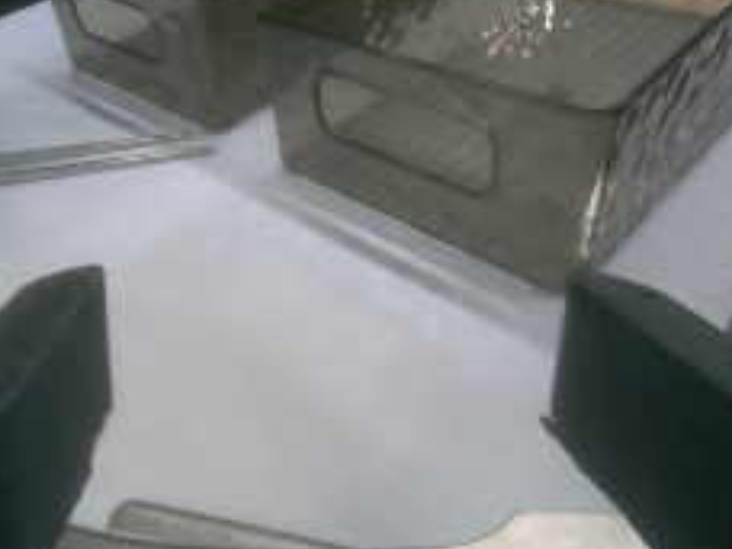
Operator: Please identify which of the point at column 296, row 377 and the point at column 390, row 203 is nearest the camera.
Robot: The point at column 296, row 377
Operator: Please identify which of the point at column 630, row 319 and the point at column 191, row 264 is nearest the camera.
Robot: The point at column 630, row 319
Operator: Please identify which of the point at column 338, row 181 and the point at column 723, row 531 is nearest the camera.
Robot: The point at column 723, row 531
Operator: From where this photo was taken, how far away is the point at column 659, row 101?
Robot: 0.241 meters
